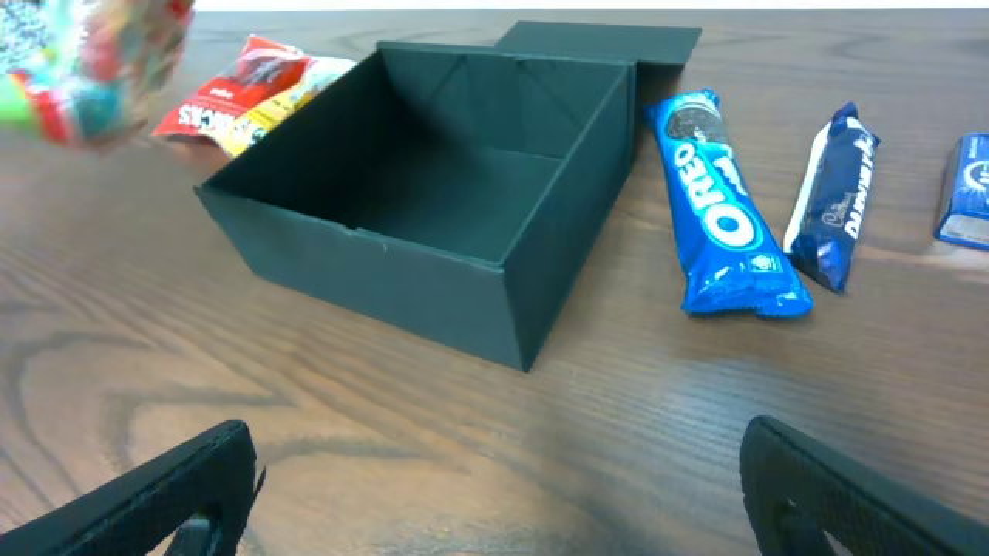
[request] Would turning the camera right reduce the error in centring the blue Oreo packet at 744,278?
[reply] yes
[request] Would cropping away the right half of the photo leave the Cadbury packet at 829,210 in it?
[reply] no
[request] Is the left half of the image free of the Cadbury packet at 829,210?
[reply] yes
